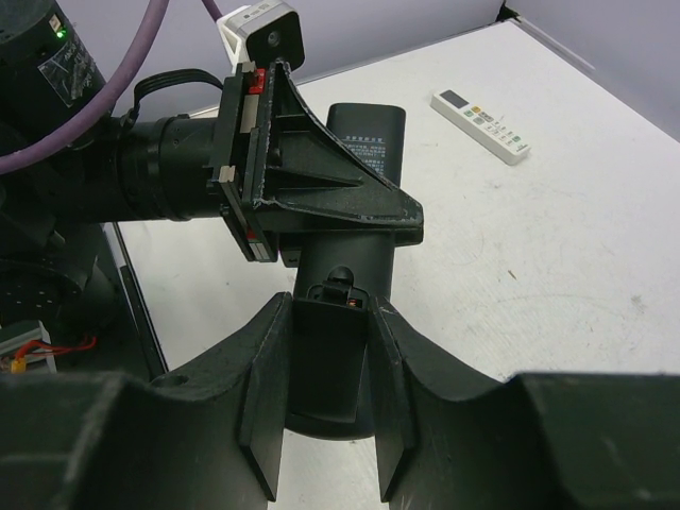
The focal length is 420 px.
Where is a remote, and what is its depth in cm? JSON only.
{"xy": [485, 128], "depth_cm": 54.0}
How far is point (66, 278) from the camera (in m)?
0.285
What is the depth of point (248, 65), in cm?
22.8
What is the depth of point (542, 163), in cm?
53.2
